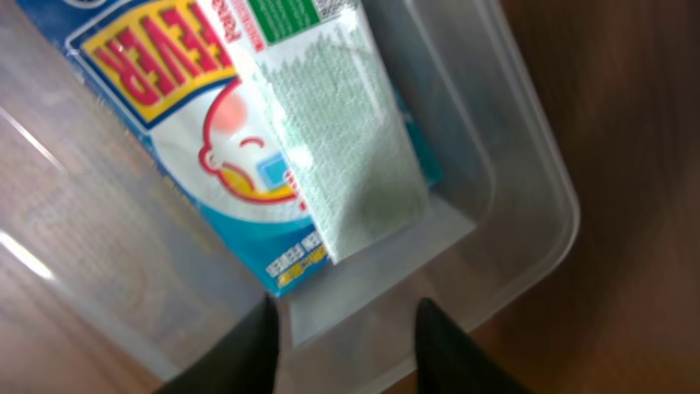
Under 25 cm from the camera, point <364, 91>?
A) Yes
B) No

A)

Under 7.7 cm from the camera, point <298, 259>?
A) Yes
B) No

B)

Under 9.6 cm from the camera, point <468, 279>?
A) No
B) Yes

A)

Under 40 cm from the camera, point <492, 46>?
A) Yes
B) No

A)

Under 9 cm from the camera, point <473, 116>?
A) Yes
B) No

B)

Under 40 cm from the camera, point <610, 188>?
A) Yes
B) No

A)

